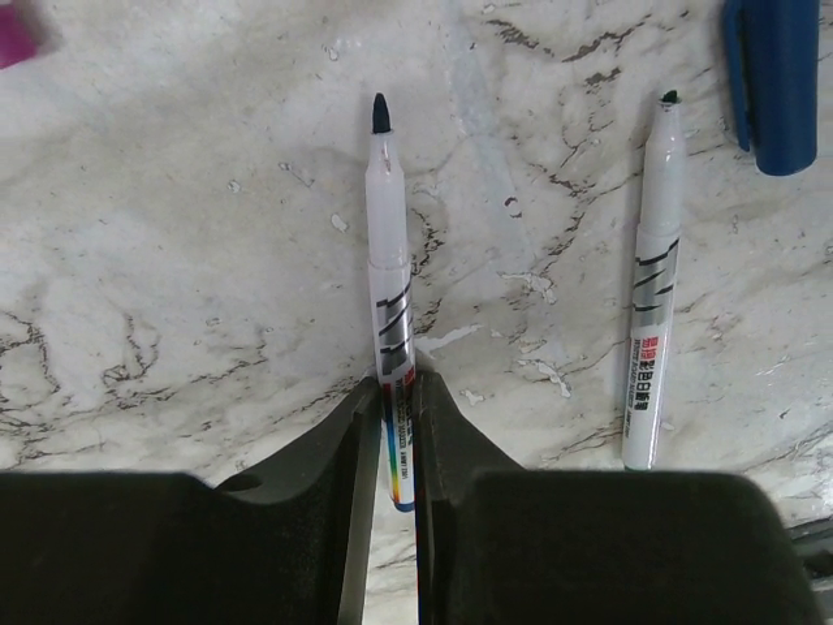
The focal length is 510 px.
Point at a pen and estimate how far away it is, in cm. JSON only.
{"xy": [657, 233], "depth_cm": 12.2}
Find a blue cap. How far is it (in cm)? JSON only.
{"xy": [771, 35], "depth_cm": 9.2}
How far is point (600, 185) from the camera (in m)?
0.117
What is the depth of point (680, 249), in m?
0.130
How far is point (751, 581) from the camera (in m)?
0.030
